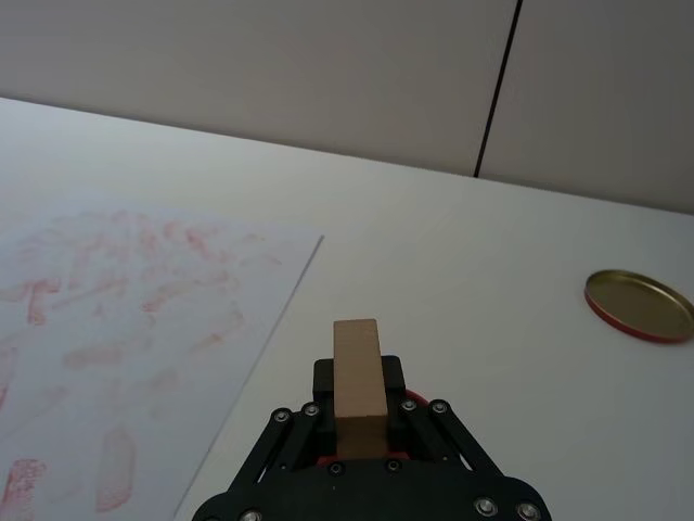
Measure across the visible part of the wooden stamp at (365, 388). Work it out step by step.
Physical size: about 1.8 cm
Opposite edges: (333, 390), (384, 387)
Apparent size = sqrt((384 - 333)^2 + (390 - 387)^2) = 51 px
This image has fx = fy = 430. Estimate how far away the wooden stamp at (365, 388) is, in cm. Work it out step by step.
Distance from the camera = focal length * physical size / apparent size = 430 * 1.8 / 51 = 15.2 cm
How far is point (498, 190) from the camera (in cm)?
39.1
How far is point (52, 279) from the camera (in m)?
0.267
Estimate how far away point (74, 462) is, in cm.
17.8
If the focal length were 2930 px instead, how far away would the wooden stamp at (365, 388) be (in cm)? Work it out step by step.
Distance from the camera = focal length * physical size / apparent size = 2930 * 1.8 / 51 = 103.4 cm
